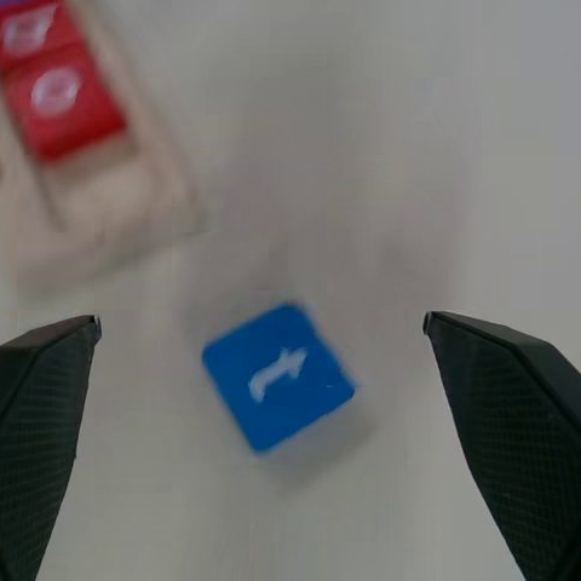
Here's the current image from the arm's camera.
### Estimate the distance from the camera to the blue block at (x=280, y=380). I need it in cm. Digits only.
12.6

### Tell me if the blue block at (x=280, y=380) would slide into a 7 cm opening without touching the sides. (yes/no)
Yes

